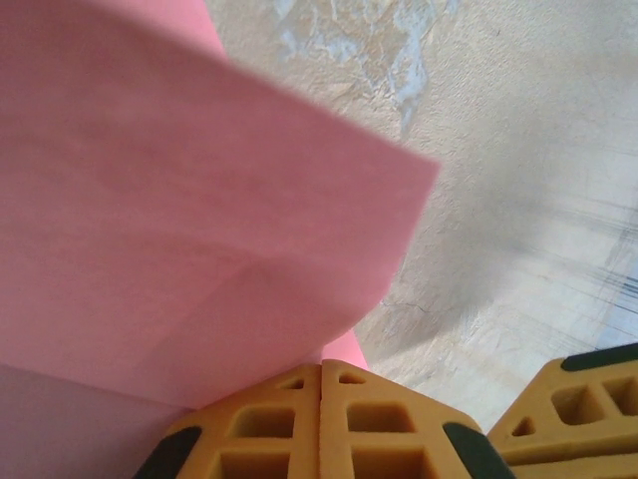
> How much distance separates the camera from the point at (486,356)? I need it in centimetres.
Approximately 18.9 cm
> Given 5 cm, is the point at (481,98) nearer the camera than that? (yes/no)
No
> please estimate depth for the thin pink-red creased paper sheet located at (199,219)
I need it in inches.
Approximately 2.3 in
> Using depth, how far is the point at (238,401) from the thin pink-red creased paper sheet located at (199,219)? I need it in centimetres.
Approximately 3.6 cm
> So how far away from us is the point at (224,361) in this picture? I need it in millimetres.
Approximately 71 mm
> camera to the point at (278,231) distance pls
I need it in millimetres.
Approximately 70 mm
